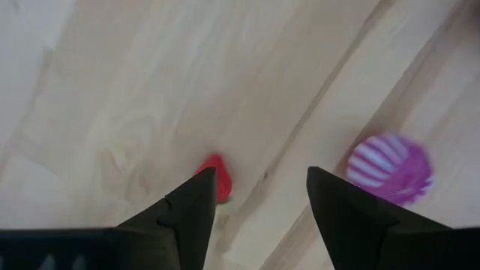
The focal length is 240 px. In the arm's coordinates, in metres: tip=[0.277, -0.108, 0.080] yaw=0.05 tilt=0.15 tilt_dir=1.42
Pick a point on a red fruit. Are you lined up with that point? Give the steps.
Red fruit: pixel (222, 197)
Spot straight below the gripper: (251, 139)
Gap right in the picture ≈ -0.024 m
Gap up in the picture ≈ -0.047 m
Picture right, in the arm's axes = (cos(yaw), sin(yaw)) = (cos(0.05), sin(0.05)) = (0.999, 0.050)
Picture up, in the arm's axes = (-sin(yaw), cos(yaw)) = (-0.050, 0.999)
Move = gap right × picture right + gap up × picture up = -0.024 × (0.999, 0.050) + (-0.047) × (-0.050, 0.999) = (-0.022, -0.048) m
Target = tip + move = (0.277, -0.108) + (-0.022, -0.048) = (0.255, -0.156) m
Length of the move = √((-0.022)² + (-0.048)²) = 0.053 m
Lined up (within 0.02 m)? 0.053 ≥ 0.02, so no
